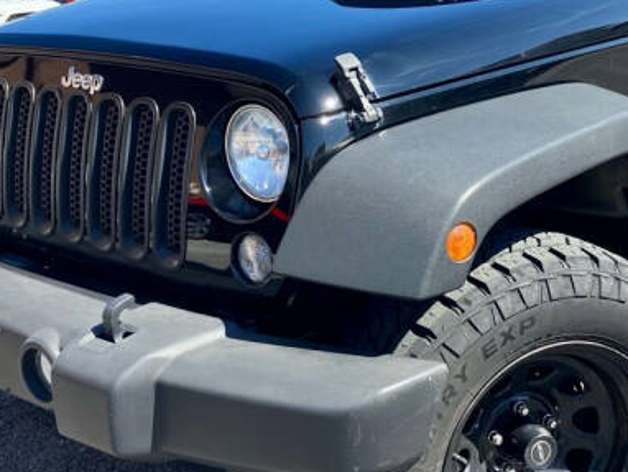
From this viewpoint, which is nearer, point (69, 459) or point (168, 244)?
point (168, 244)

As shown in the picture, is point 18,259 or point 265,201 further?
point 18,259

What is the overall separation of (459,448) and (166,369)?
677 millimetres

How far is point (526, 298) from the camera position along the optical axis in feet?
7.20

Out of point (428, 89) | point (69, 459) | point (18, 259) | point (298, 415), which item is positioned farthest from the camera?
point (69, 459)

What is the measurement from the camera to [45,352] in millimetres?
2222

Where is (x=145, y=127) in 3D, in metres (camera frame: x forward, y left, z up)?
(2.45, 0.37, 0.24)

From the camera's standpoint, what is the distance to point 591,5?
2.65 m

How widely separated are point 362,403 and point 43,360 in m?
0.70

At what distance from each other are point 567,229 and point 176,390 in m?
1.32

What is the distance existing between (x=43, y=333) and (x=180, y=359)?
13.5 inches

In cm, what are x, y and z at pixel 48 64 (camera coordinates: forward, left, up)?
(271, 65, 42)

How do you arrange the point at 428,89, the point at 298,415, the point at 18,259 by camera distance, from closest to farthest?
the point at 298,415, the point at 428,89, the point at 18,259

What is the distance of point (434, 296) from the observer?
2012 mm

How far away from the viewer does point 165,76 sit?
241 cm

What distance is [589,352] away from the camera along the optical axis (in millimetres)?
2363

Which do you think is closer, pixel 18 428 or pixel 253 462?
pixel 253 462

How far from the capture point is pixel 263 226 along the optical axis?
2270 millimetres

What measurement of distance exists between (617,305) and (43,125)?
1.44 m

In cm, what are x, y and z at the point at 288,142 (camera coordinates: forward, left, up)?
(221, 5, 19)

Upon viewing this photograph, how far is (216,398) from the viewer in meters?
2.01

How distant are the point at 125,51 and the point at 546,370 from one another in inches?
47.4

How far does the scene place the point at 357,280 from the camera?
2.01 metres
